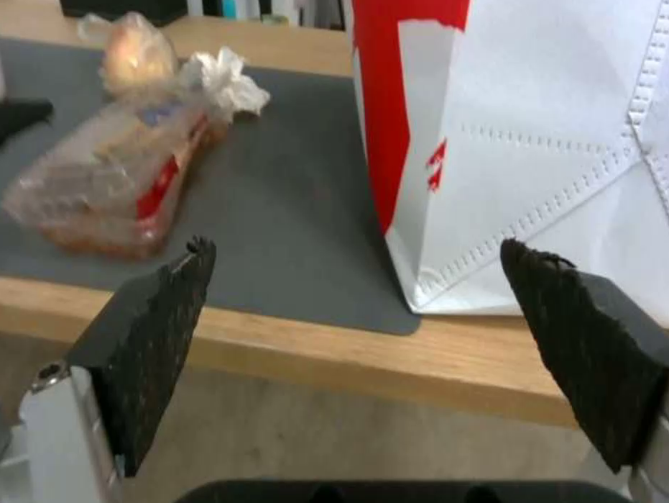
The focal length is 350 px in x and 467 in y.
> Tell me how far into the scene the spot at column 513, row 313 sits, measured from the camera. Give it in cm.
23.5
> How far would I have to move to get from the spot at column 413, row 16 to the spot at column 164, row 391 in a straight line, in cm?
17.6
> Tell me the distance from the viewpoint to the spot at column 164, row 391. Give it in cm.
9.4
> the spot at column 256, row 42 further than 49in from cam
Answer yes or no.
no
